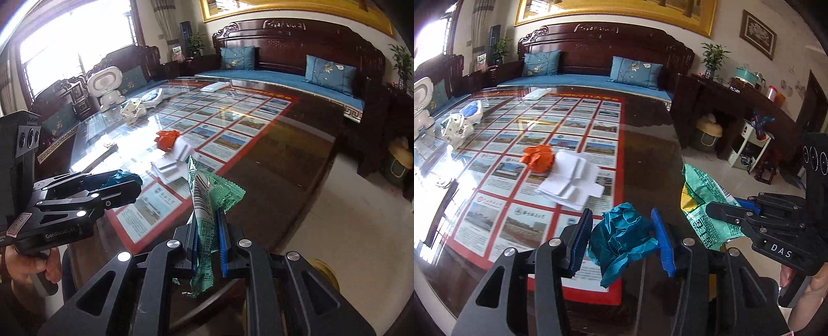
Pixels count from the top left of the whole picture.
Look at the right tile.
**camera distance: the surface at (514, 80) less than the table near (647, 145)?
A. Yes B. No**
B. No

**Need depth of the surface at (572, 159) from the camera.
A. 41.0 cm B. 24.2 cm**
B. 24.2 cm

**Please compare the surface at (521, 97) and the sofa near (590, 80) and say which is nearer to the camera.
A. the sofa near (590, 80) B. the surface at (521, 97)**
B. the surface at (521, 97)

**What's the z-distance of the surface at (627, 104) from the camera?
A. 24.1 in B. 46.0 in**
A. 24.1 in

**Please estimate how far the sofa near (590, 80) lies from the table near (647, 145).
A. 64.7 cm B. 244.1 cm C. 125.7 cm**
C. 125.7 cm

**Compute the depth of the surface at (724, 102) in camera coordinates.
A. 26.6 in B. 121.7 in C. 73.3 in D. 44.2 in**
D. 44.2 in

